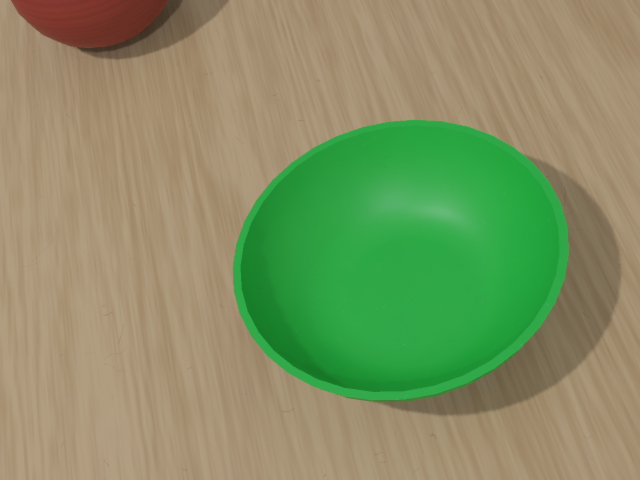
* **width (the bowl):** 118 mm
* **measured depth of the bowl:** 408 mm
